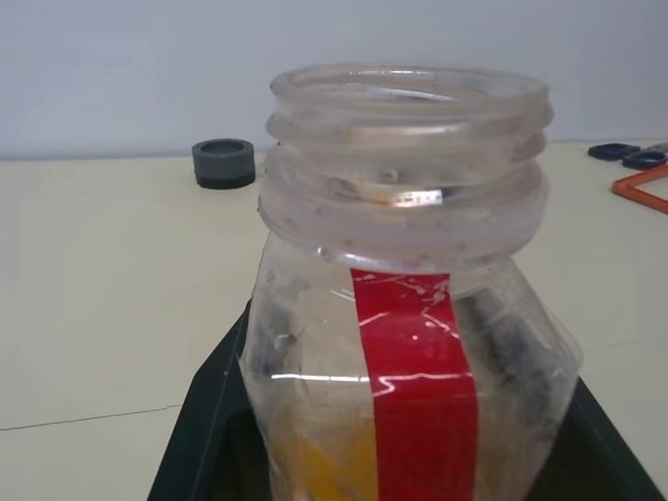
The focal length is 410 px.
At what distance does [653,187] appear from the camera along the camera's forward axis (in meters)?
0.442

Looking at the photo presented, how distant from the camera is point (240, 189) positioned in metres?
0.408

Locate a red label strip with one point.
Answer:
[424,366]

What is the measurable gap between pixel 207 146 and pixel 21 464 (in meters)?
0.333

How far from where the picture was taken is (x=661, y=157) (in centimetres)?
50.9

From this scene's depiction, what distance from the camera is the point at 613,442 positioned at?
0.208 feet

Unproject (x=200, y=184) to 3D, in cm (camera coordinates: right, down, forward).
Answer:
(-13.5, -7.3, 41.6)

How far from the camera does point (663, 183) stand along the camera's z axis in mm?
452

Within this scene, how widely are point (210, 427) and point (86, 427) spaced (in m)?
0.165

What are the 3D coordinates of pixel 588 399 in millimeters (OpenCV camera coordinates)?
(44, 25, 70)

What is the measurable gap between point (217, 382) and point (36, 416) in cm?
17.8

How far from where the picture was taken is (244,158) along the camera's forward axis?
1.329 feet

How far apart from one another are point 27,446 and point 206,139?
382 mm

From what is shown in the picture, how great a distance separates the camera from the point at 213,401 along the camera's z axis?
0.209 feet

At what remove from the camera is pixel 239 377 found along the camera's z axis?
0.223 ft
